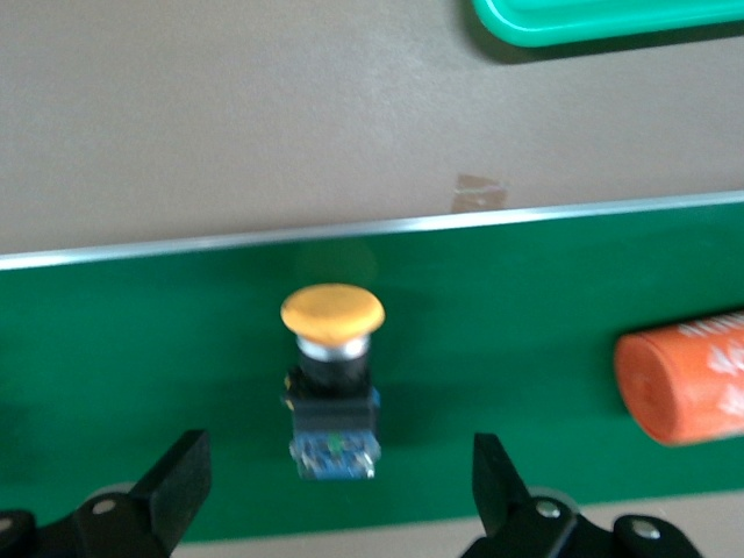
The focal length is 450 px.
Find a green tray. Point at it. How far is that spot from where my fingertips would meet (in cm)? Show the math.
Where the fingertips would meet: pixel (345, 444), depth ≈ 16.4 cm
Green tray: pixel (520, 22), depth ≈ 21.0 cm
Ahead = object depth - fingertip depth = 21.0 - 16.4 = 4.6 cm
Right of the fingertips ≈ 7.9 cm
Down from the fingertips ≈ -18.1 cm
Distance = √(ahead² + right² + down²) = √(4.6² + 7.9² + (-18.1)²) = 20.3 cm
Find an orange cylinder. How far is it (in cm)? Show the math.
Pixel: (680, 372)
Edges: (675, 324), (699, 440)
Span in pixels = √((699 - 675)² + (440 - 324)²) = 118 px
True span ≈ 4.7 cm
Depth = focal length · true span / span in pixels = 450 · 4.7 / 118 = 17.9 cm
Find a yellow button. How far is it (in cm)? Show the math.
Pixel: (331, 314)
Edges: (281, 315), (384, 315)
Span in pixels = 384 - 281 = 103 px
True span ≈ 4.1 cm
Depth = focal length · true span / span in pixels = 450 · 4.1 / 103 = 17.9 cm
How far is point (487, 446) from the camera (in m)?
0.135
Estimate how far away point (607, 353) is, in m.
0.203
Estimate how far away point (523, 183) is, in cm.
25.1
